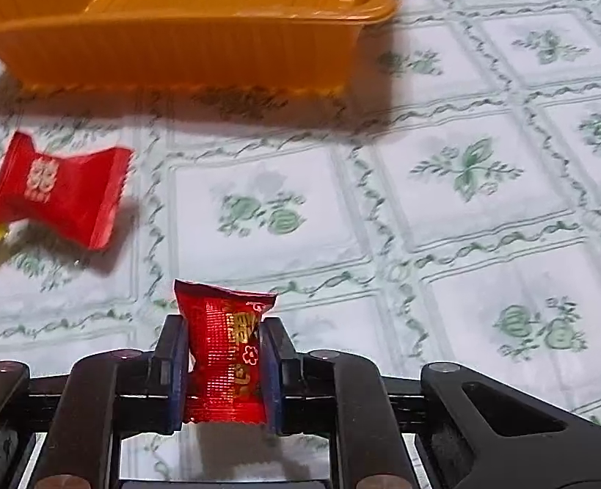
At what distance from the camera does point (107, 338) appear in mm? Approximately 217 millimeters
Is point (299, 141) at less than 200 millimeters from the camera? No
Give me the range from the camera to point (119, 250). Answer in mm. Approximately 245 millimeters
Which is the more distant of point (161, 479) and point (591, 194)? Point (591, 194)
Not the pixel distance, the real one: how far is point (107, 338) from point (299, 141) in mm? Approximately 137 millimeters
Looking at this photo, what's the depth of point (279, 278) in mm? Approximately 231 millimeters
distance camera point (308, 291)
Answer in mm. Approximately 226 millimeters
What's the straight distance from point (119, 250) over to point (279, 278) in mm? Approximately 77 millimeters
